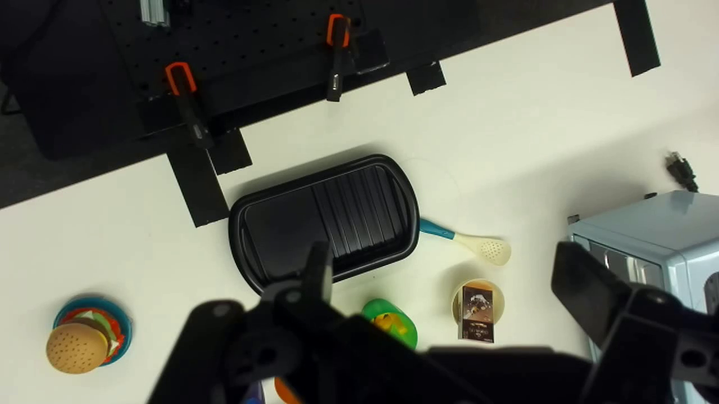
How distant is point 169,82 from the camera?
54.2 centimetres

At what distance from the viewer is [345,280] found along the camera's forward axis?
60.2cm

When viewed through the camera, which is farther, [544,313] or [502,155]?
[544,313]

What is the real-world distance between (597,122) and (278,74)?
471 mm

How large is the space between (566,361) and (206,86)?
0.554 m

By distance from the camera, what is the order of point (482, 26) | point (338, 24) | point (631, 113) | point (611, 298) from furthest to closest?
point (631, 113) → point (482, 26) → point (338, 24) → point (611, 298)

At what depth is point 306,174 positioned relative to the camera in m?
0.579

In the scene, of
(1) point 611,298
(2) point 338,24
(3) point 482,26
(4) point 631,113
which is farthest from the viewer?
(4) point 631,113

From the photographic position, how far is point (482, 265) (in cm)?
63.0

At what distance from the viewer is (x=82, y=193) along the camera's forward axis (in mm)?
555

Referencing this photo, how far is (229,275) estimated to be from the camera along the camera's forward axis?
59.5 centimetres

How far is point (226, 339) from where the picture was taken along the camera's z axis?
0.098 m

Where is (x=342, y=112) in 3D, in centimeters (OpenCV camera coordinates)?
(-2.4, -12.5, 56.9)

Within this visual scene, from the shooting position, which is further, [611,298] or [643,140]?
[643,140]

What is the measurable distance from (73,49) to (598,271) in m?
0.631

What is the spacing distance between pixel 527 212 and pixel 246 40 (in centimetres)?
47.2

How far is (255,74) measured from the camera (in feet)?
1.816

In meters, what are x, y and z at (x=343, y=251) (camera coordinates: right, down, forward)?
(-0.024, 0.071, 0.598)

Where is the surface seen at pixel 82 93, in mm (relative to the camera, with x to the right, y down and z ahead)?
(-360, -142, 536)

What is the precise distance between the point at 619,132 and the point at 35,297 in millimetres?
874

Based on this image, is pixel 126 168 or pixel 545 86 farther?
pixel 545 86

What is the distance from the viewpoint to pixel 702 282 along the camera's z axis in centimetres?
43.2

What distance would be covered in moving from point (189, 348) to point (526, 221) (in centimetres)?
60.8
